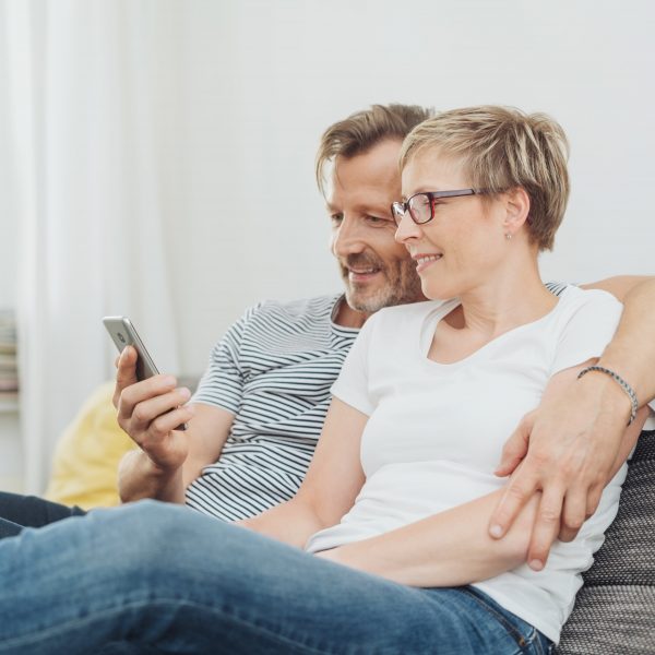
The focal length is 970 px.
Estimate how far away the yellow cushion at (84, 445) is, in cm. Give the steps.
Opposite edges: (111, 381), (77, 507)
Physical span ~ 34.7 cm
Span in the image = sqrt((111 - 77)**2 + (507 - 381)**2) = 131 px
Distance = focal length * physical span / span in the image = 970 * 34.7 / 131 = 256.9 cm
